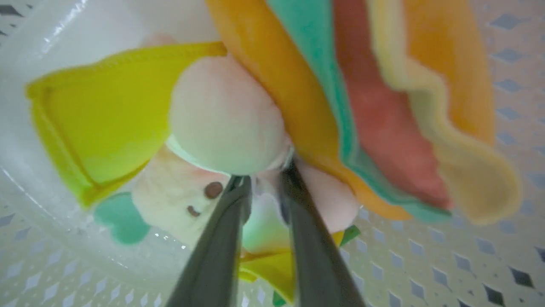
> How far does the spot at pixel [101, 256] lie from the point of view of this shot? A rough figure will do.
Around 155 millimeters
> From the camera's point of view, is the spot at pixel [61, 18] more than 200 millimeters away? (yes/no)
No
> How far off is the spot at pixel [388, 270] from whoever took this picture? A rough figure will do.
Around 108 millimeters
